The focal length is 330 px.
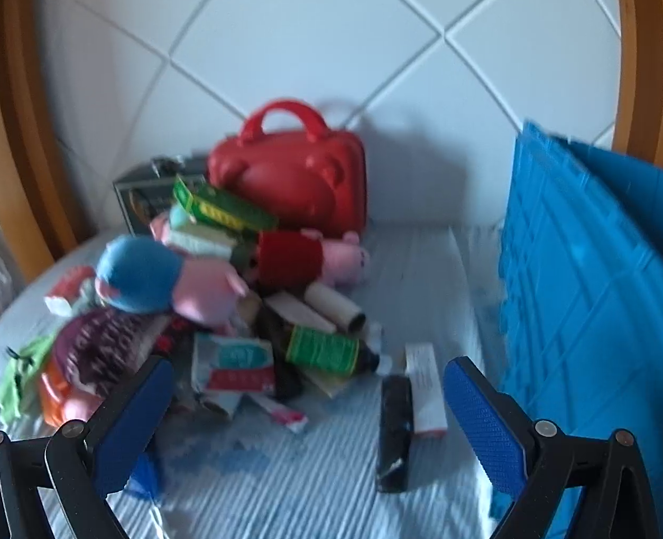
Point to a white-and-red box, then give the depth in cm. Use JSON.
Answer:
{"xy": [427, 389], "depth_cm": 37.2}

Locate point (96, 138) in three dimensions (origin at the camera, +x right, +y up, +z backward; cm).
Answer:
(-64.3, 36.3, -67.5)

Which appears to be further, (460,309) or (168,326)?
(460,309)

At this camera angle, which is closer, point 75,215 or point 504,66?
point 504,66

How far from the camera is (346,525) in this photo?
26.1 centimetres

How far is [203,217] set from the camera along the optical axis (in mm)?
524

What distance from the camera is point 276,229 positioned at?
586mm

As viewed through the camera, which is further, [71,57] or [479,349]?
[71,57]

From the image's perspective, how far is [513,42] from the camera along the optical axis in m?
0.470

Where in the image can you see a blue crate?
(607,326)

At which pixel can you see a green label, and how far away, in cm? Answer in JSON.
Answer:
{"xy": [324, 349], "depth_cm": 38.9}

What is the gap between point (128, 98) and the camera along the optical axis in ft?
2.006

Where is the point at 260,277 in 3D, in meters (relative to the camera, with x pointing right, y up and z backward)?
(-0.110, -0.012, -0.497)

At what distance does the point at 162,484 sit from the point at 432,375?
1.191ft

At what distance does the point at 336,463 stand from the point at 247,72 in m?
0.706

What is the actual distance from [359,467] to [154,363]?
0.310 metres

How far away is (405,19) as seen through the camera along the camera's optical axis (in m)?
0.486

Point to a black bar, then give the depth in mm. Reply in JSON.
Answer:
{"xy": [395, 426], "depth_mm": 328}

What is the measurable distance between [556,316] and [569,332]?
30mm

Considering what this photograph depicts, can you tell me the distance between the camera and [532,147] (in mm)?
319

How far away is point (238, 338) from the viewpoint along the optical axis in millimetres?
397
